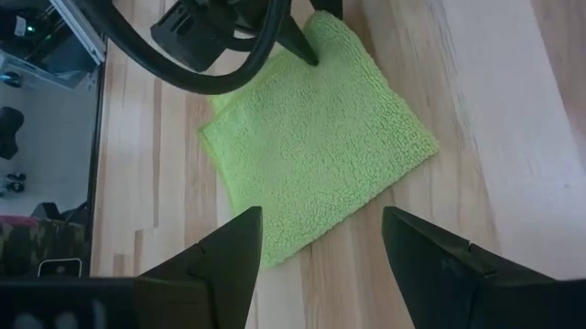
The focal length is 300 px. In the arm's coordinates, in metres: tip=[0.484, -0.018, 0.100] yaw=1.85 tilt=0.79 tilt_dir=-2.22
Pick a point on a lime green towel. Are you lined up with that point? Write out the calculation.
Lime green towel: at (316, 137)
Spot straight below the gripper: (393, 228)
Gap right in the picture ≈ -0.053 m
Gap up in the picture ≈ 0.071 m
Picture right, in the arm's axes = (cos(yaw), sin(yaw)) = (cos(1.85), sin(1.85)) = (-0.276, 0.961)
Picture up, in the arm's axes = (-sin(yaw), cos(yaw)) = (-0.961, -0.276)
Move = gap right × picture right + gap up × picture up = -0.053 × (-0.276, 0.961) + 0.071 × (-0.961, -0.276) = (-0.054, -0.071) m
Target = tip + move = (0.484, -0.018) + (-0.054, -0.071) = (0.430, -0.089) m
Length of the move = √((-0.054)² + (-0.071)²) = 0.089 m
Lined up (within 0.02 m)? 0.089 ≥ 0.02, so no
